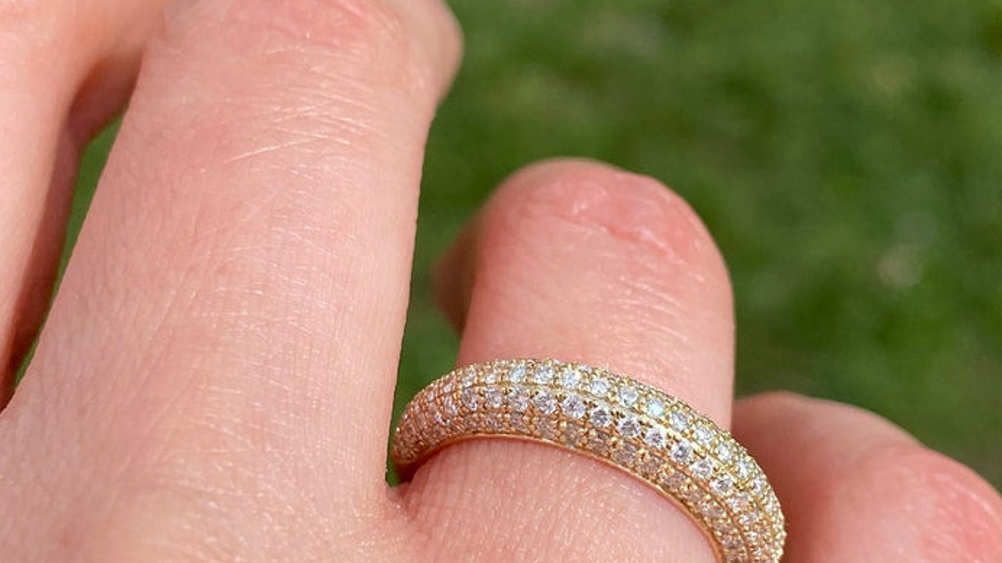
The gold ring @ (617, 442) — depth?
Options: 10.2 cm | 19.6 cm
10.2 cm

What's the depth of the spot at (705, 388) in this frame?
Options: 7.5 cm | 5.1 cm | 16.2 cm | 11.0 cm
11.0 cm

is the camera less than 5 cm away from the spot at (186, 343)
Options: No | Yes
No

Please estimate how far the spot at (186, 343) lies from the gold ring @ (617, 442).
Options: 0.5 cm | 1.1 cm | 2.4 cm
2.4 cm

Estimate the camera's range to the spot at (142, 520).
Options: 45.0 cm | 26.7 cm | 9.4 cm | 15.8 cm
9.4 cm

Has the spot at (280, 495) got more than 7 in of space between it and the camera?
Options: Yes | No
No

